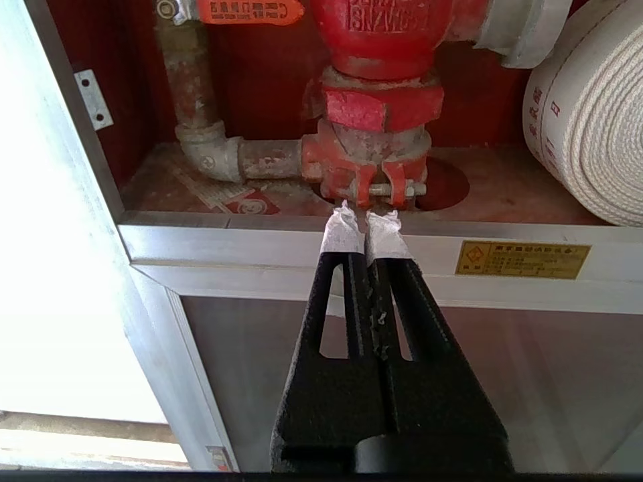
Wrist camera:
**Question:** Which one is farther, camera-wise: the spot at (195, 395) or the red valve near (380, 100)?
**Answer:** spot at (195, 395)

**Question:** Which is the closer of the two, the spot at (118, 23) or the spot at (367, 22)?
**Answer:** spot at (367, 22)

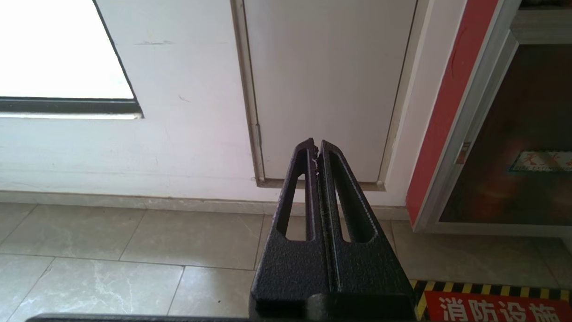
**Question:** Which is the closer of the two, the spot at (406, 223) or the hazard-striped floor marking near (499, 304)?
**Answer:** hazard-striped floor marking near (499, 304)

